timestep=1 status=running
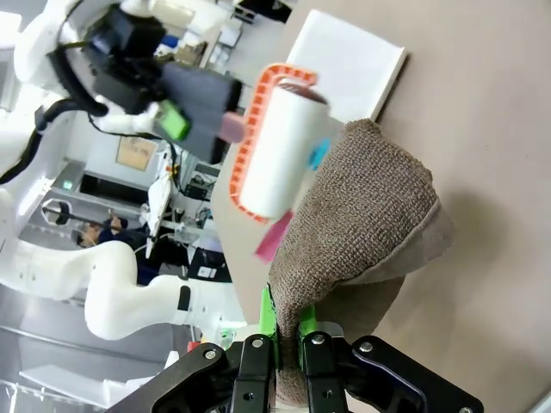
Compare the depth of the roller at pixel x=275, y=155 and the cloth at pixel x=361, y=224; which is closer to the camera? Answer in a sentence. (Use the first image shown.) That would be the cloth.
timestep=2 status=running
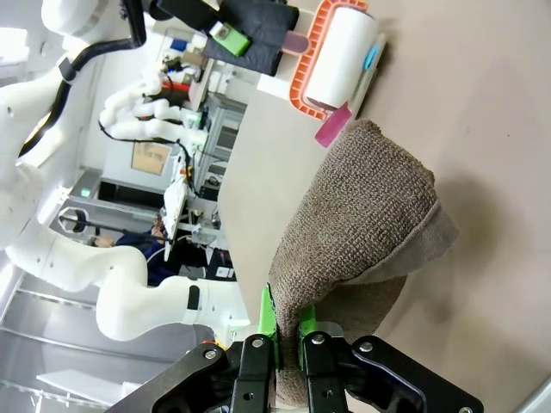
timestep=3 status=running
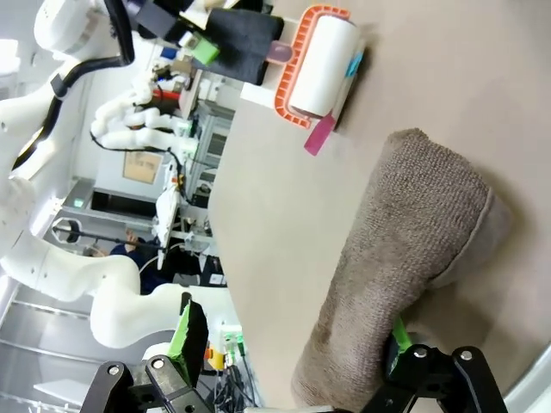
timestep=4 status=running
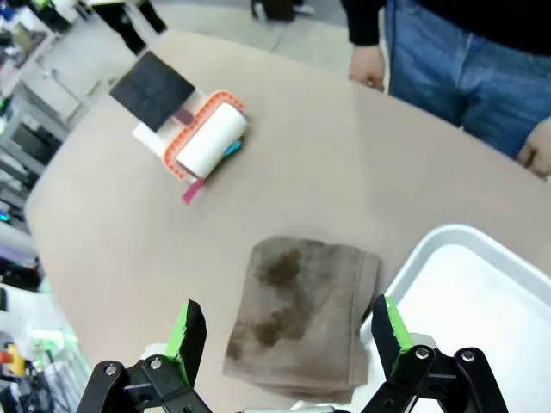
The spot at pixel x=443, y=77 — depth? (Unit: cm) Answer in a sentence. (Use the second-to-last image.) The camera is 21 cm from the spot at pixel x=443, y=77.
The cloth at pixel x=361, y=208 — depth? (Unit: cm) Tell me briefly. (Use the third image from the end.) 11 cm from the camera.
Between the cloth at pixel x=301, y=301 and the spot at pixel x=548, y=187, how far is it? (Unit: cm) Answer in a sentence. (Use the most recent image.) The distance is about 33 cm.
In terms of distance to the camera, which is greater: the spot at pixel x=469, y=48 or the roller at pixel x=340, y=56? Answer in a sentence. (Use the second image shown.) I think the roller at pixel x=340, y=56.
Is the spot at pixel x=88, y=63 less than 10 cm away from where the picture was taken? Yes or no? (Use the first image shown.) no
